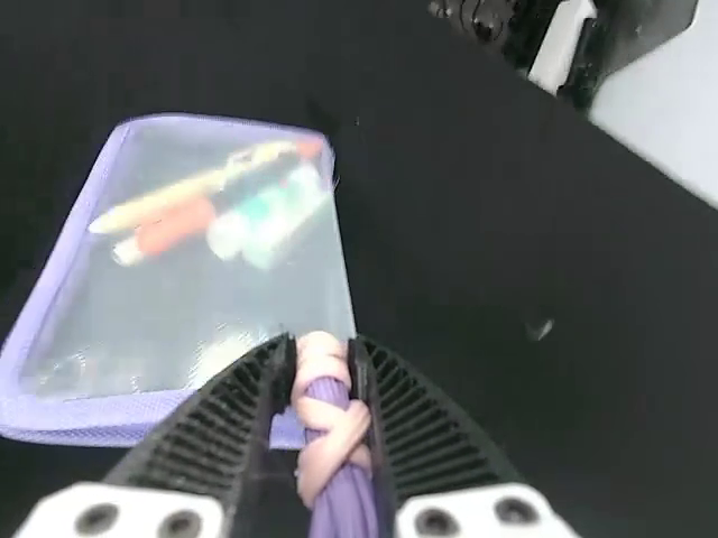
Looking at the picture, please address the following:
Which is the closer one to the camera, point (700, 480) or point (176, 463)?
point (176, 463)

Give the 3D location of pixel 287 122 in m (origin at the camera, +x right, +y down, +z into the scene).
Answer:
(-0.042, -0.092, 0.329)

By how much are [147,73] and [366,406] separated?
0.899 feet

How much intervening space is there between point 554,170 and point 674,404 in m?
0.198

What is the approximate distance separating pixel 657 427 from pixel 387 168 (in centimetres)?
27.6

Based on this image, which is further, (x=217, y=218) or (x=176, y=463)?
(x=217, y=218)

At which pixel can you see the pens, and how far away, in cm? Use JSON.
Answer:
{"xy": [203, 206], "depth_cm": 24.4}

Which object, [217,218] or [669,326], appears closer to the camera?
[217,218]

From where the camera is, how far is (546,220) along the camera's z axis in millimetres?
372

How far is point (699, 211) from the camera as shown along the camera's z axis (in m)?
0.409

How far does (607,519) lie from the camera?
0.358 m

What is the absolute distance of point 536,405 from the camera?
0.353 meters

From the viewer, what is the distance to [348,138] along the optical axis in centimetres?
33.9

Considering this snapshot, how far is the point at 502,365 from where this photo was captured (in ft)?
1.149

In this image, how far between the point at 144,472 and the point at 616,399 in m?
0.370

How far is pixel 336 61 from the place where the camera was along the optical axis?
34.1 centimetres

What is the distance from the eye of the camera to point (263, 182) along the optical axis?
255 mm

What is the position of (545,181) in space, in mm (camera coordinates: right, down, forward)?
(142, -61, 375)
